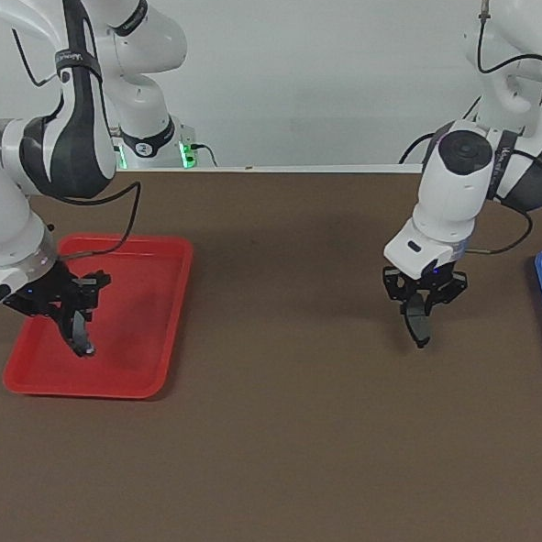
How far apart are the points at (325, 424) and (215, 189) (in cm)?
57.6
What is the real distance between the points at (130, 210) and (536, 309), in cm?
83.0
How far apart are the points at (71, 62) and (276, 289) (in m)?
0.517
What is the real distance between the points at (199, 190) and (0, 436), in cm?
59.5
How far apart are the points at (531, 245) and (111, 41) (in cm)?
91.1
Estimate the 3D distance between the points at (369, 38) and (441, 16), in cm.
21.4
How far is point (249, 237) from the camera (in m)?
1.137
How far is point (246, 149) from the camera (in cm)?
199.0
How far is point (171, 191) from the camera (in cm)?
120.7
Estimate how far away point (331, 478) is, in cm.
85.8
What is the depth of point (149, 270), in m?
1.078
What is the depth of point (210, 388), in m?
0.942
